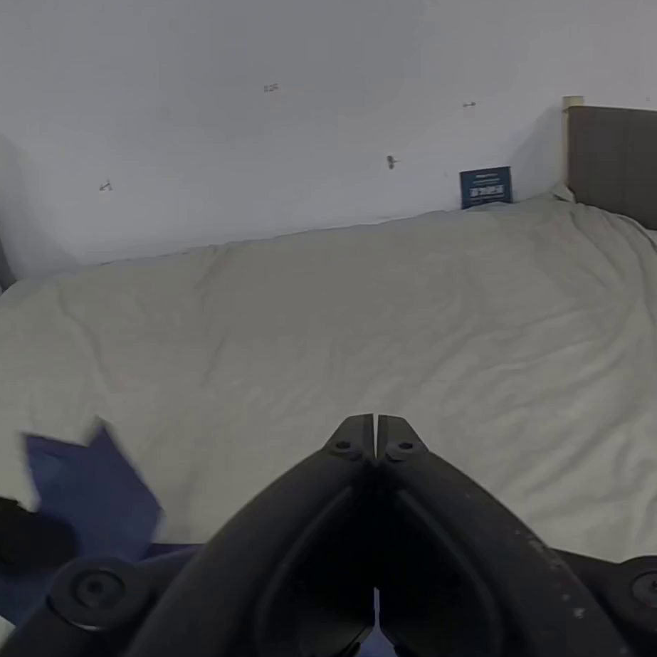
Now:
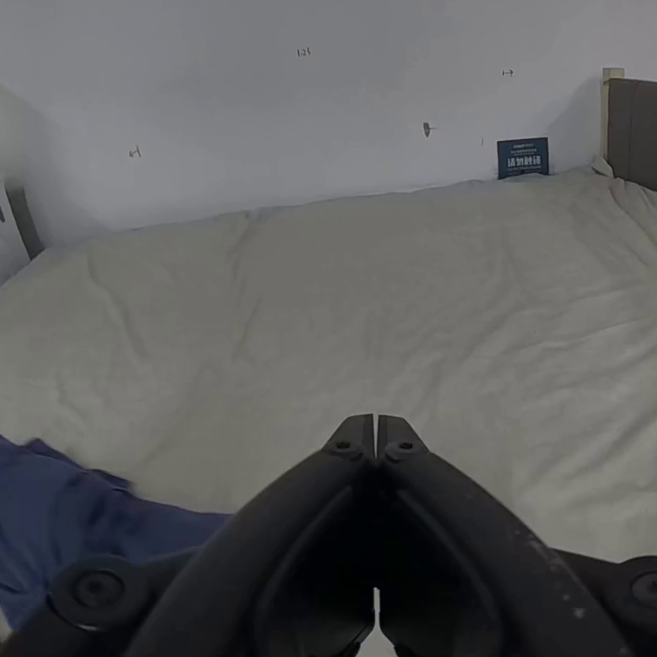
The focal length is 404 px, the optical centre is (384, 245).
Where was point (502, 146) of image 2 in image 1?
[464, 176]
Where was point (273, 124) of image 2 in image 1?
[241, 158]
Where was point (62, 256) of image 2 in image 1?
[33, 288]
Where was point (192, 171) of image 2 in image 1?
[162, 205]
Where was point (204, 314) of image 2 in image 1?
[173, 345]
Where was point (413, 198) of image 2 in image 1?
[377, 229]
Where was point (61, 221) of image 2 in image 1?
[33, 253]
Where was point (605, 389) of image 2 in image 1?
[563, 406]
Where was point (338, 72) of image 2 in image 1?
[303, 107]
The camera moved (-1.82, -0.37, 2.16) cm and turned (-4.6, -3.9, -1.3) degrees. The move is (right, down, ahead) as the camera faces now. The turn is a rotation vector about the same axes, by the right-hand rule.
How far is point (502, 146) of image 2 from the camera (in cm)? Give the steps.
In image 1: (464, 176)
Lens distortion: small
Without the rotation = (464, 176) rotated by (4.6, 3.9, 1.3) degrees = (497, 143)
Disparity in x = 497 - 502 = -5 px, too small to triangulate
Depth ≈ 123.8 cm
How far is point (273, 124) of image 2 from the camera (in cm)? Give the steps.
In image 1: (241, 158)
Lens distortion: too large to triangulate
Depth ≈ 118.9 cm
